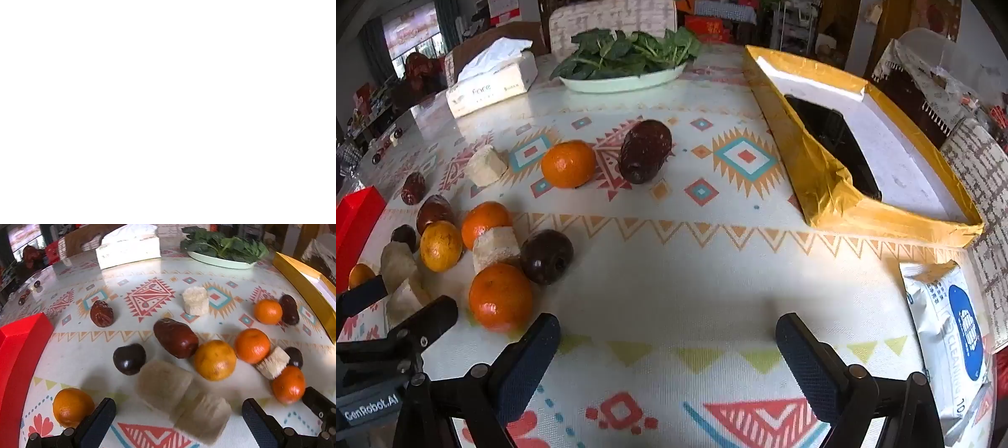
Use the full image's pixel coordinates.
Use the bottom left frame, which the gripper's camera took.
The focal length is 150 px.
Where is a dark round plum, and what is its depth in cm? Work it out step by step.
Location: (130, 358)
Edge pixels: (126, 345), (134, 374)
Apparent size = sqrt((134 - 126)^2 + (374 - 345)^2) = 30 px
Real size ≈ 2.5 cm
Depth = focal length * real size / apparent size = 150 * 2.5 / 30 = 12.5 cm
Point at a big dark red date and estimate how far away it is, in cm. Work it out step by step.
Location: (175, 338)
Edge pixels: (164, 348), (187, 325)
Apparent size = sqrt((187 - 164)^2 + (348 - 325)^2) = 33 px
Real size ≈ 2.8 cm
Depth = focal length * real size / apparent size = 150 * 2.8 / 33 = 12.7 cm
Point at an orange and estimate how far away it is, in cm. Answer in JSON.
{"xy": [72, 407], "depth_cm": 8.3}
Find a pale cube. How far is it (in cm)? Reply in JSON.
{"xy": [273, 362], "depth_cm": 10.6}
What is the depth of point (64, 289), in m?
0.240
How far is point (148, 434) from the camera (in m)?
0.102
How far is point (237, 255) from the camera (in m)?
0.230
